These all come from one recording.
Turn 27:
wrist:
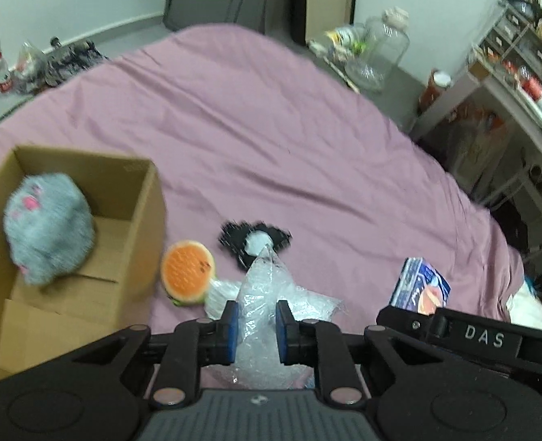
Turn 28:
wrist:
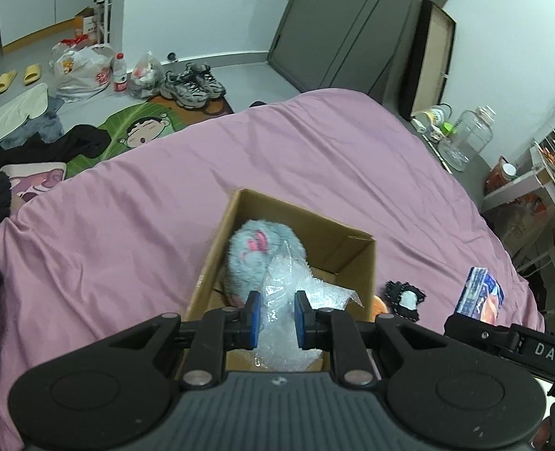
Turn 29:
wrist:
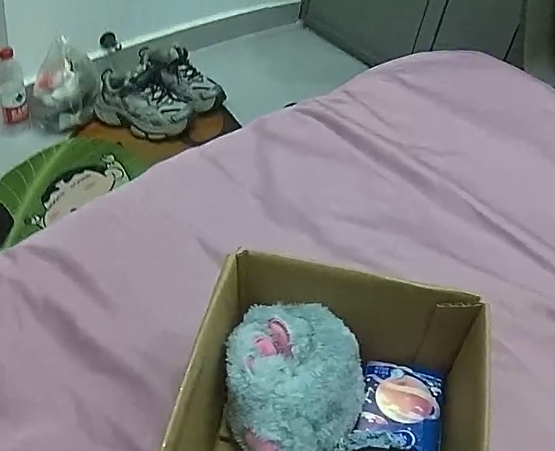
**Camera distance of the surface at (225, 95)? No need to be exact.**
Roughly 54 inches from the viewpoint.

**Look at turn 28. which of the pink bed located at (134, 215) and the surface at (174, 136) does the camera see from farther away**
It would be the surface at (174, 136).

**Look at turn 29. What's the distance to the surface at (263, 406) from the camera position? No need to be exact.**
Somewhere near 12 inches.

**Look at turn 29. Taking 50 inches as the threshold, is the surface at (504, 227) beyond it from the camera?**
Nope.

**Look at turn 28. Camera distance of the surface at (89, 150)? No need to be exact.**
32 inches from the camera.

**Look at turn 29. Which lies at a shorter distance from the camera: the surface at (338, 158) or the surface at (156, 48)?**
It's the surface at (338, 158).

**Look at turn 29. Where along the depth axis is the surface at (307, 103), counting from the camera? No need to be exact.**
It's about 24 inches away.

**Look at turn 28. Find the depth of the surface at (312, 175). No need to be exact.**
17 inches.

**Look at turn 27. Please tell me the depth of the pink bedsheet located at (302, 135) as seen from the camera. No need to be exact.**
Approximately 18 inches.

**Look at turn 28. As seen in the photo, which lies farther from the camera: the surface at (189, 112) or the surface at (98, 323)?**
It would be the surface at (189, 112).

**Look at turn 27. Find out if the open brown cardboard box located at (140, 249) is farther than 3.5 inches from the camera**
Yep.

